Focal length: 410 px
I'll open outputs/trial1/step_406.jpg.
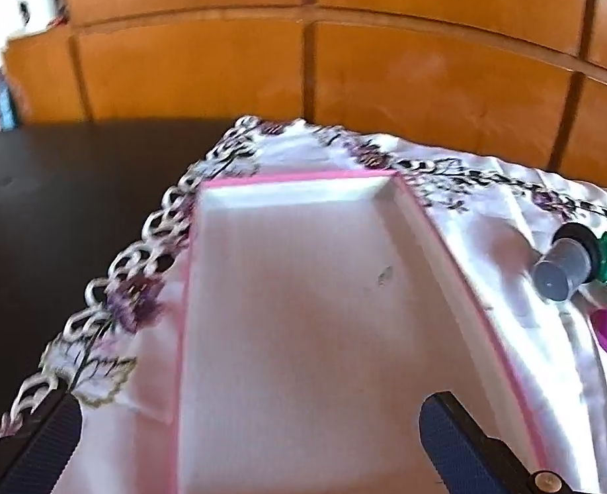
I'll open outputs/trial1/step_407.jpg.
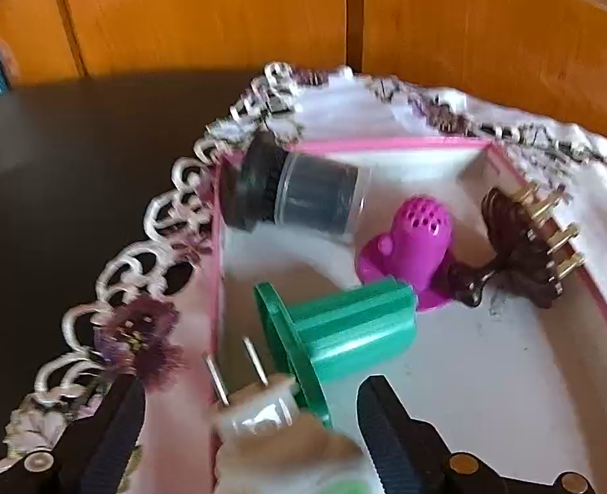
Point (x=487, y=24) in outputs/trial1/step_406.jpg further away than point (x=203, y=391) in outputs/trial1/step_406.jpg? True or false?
True
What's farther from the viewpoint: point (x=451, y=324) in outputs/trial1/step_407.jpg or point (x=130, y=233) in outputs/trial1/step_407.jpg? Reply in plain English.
Between point (x=451, y=324) in outputs/trial1/step_407.jpg and point (x=130, y=233) in outputs/trial1/step_407.jpg, the one lying at greater depth is point (x=130, y=233) in outputs/trial1/step_407.jpg.
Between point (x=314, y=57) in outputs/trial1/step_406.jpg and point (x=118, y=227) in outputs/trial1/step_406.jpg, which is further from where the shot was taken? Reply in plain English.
As for point (x=118, y=227) in outputs/trial1/step_406.jpg and point (x=314, y=57) in outputs/trial1/step_406.jpg, the farther away is point (x=314, y=57) in outputs/trial1/step_406.jpg.
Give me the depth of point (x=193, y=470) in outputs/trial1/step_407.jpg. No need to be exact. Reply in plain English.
Looking through the camera, point (x=193, y=470) in outputs/trial1/step_407.jpg is about 143 mm away.
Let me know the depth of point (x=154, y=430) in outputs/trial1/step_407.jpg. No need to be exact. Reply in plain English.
The z-distance from the camera to point (x=154, y=430) in outputs/trial1/step_407.jpg is 155 mm.
